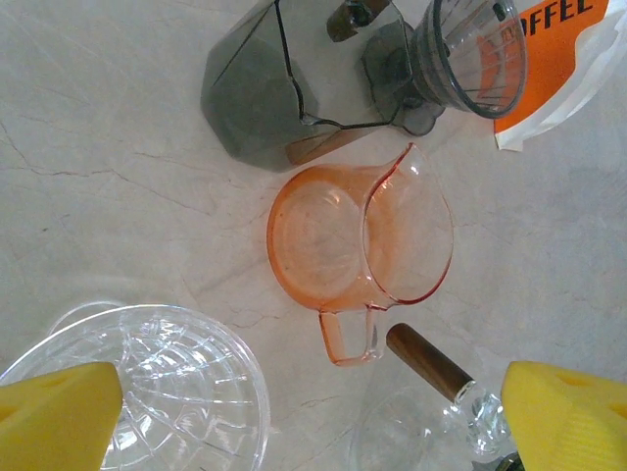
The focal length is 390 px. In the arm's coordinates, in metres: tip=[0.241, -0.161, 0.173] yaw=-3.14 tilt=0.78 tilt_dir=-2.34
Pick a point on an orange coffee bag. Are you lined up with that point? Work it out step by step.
Orange coffee bag: at (558, 49)
Where the gripper would land if lowered vertically: (158, 317)
Error right in the picture ≈ 0.323 m
Error up in the picture ≈ 0.222 m
Picture right, in the arm's axes = (cos(yaw), sin(yaw)) = (cos(-3.14), sin(-3.14)) = (-1.000, -0.002)
Picture up, in the arm's axes = (-sin(yaw), cos(yaw)) = (0.002, -1.000)
Move = error right × picture right + error up × picture up = 0.323 × (-1.000, -0.002) + 0.222 × (0.002, -1.000) = (-0.323, -0.223) m
Target = tip + move = (0.241, -0.161) + (-0.323, -0.223) = (-0.082, -0.384) m
Length of the move = √((-0.323)² + (-0.223)²) = 0.393 m
Lined up (within 0.02 m)? 0.393 ≥ 0.02, so no
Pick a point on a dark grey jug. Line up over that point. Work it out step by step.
Dark grey jug: at (260, 88)
Where the gripper would land if lowered vertically: (158, 317)
Error right in the picture ≈ 0.028 m
Error up in the picture ≈ 0.113 m
Picture right, in the arm's axes = (cos(yaw), sin(yaw)) = (cos(-3.14), sin(-3.14)) = (-1.000, -0.002)
Picture up, in the arm's axes = (-sin(yaw), cos(yaw)) = (0.002, -1.000)
Move = error right × picture right + error up × picture up = 0.028 × (-1.000, -0.002) + 0.113 × (0.002, -1.000) = (-0.028, -0.113) m
Target = tip + move = (0.241, -0.161) + (-0.028, -0.113) = (0.213, -0.274) m
Length of the move = √((-0.028)² + (-0.113)²) = 0.116 m
Lined up before the move (within 0.02 m)? 0.116 ≥ 0.02, so no
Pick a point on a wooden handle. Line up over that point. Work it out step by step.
Wooden handle: at (431, 358)
Where the gripper would land if lowered vertically: (158, 317)
Error right in the picture ≈ 0.157 m
Error up in the picture ≈ -0.032 m
Picture right, in the arm's axes = (cos(yaw), sin(yaw)) = (cos(-3.14), sin(-3.14)) = (-1.000, -0.002)
Picture up, in the arm's axes = (-sin(yaw), cos(yaw)) = (0.002, -1.000)
Move = error right × picture right + error up × picture up = 0.157 × (-1.000, -0.002) + (-0.032) × (0.002, -1.000) = (-0.157, 0.032) m
Target = tip + move = (0.241, -0.161) + (-0.157, 0.032) = (0.084, -0.129) m
Length of the move = √((-0.157)² + 0.032²) = 0.160 m
Lined up before the move (within 0.02 m)? 0.160 ≥ 0.02, so no
